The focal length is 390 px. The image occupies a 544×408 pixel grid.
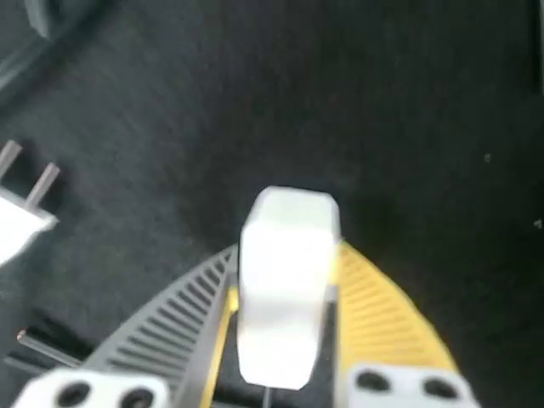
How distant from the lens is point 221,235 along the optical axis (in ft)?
0.39

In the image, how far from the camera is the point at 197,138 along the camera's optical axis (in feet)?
0.36

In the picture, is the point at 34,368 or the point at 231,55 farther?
the point at 34,368

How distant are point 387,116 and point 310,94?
21 mm

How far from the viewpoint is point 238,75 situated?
0.338 feet

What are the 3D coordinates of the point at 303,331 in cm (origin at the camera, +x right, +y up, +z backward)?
(1.1, -3.7, -10.7)

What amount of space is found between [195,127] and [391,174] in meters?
0.06

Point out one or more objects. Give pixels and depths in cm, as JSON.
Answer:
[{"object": "white block", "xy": [285, 230], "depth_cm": 9.6}]

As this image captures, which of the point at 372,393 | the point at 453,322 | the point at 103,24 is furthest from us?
the point at 453,322

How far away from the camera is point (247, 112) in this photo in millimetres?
106

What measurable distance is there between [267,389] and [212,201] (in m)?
0.07

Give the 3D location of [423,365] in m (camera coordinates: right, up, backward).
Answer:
(0.031, -0.032, -0.075)

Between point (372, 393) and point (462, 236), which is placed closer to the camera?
point (372, 393)

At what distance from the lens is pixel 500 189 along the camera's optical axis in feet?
0.35

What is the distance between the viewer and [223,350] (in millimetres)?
131

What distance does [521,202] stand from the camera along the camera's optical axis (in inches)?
4.29

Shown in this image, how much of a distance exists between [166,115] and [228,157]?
21 mm

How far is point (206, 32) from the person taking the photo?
100 millimetres
